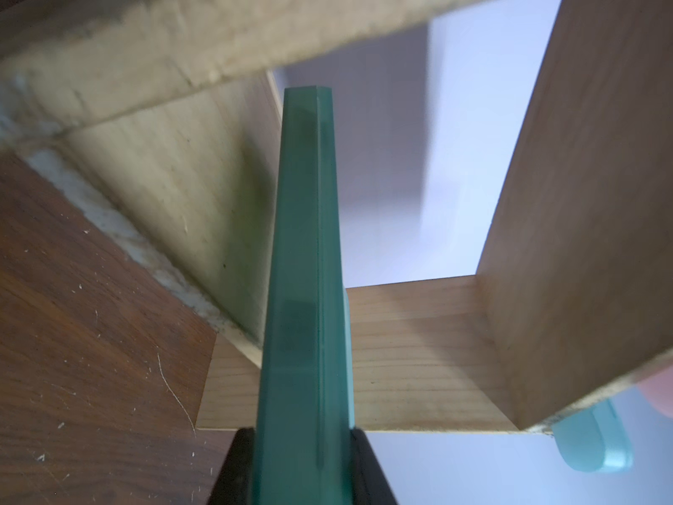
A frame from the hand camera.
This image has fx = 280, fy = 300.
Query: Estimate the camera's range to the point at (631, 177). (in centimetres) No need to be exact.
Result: 17 centimetres.
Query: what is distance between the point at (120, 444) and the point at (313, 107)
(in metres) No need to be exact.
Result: 0.36 metres
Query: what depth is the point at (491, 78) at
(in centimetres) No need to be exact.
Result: The camera is 37 centimetres from the point at (491, 78).
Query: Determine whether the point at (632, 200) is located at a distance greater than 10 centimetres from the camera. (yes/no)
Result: yes
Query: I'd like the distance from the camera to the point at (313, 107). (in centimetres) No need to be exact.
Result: Roughly 16 centimetres from the viewpoint.
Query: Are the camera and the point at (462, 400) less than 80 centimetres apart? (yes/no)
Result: yes
